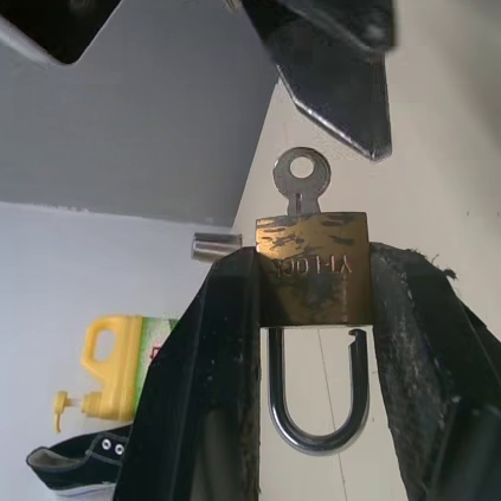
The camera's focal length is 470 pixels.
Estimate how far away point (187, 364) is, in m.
0.065
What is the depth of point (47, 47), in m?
0.130
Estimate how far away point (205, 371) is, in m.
0.063
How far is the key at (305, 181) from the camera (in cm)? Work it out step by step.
Actual size ≈ 1.3 cm
Endpoints: (274, 181), (329, 181)
Size in the image = 329 − 274 = 55 px
Distance = focal length × actual size ÷ size in the image = 470 × 1.3 ÷ 55 = 11.1 cm
